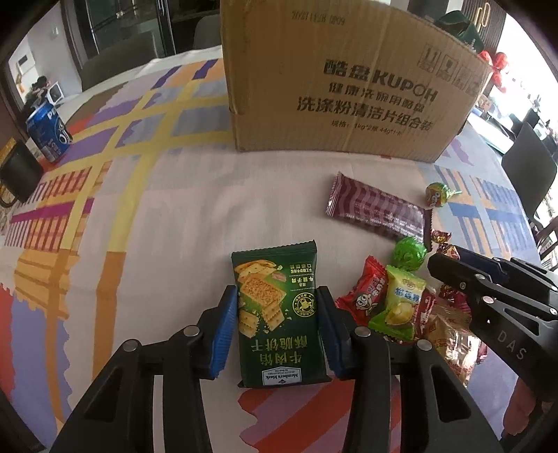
Out of the green cracker packet at x=276, y=314 and the spot at x=396, y=200, the one further from the camera is the spot at x=396, y=200.
From where the picture was taken, the patterned tablecloth at x=146, y=216 is about 154 mm away.
The camera is separated from the KUPOH cardboard box at x=349, y=87 by 121 mm.
The distance from the spot at x=446, y=146 to the patterned tablecloth at x=146, y=216 is 305 mm.
